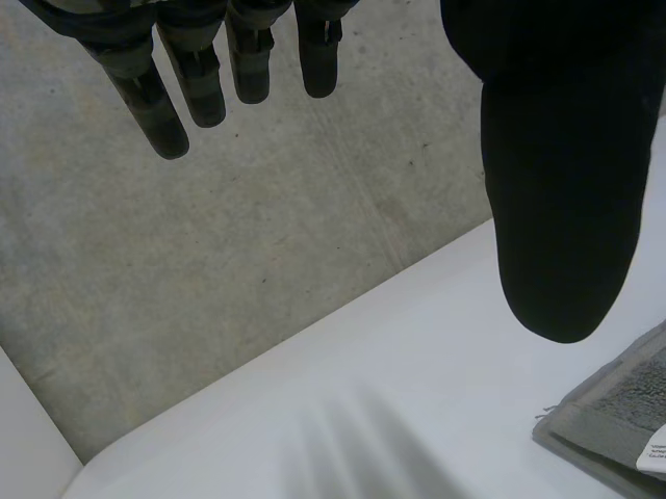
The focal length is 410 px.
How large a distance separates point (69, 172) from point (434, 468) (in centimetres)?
60.7

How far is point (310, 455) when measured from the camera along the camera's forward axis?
1.046 ft

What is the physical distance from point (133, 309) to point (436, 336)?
17.81 inches

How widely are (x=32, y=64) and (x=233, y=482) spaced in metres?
0.610

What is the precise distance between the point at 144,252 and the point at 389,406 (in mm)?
451

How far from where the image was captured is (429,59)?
2.255 ft

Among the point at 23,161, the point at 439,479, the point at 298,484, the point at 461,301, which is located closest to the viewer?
the point at 439,479

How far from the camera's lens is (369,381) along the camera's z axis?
1.258 ft

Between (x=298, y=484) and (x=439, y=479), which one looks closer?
(x=439, y=479)

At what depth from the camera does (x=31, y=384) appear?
0.583 metres

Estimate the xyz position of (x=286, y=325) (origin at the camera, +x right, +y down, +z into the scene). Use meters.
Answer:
(-0.076, 0.117, 0.657)

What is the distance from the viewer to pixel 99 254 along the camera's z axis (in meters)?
0.595

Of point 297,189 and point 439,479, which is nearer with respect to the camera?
point 439,479

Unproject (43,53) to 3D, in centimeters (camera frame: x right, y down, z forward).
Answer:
(-40.7, -28.0, 56.7)

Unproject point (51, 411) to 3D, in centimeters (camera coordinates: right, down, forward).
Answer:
(-41.0, 23.0, 58.8)

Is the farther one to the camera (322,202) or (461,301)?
(322,202)

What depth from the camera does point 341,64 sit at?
2.155 feet

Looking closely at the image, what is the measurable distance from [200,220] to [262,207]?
0.097 m

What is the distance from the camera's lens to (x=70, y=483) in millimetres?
536

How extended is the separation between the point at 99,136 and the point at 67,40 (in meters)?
0.139

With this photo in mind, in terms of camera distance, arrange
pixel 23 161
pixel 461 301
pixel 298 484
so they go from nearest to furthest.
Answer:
1. pixel 298 484
2. pixel 461 301
3. pixel 23 161

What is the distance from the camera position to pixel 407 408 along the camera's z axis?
31.2 cm

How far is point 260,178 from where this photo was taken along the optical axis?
639 mm
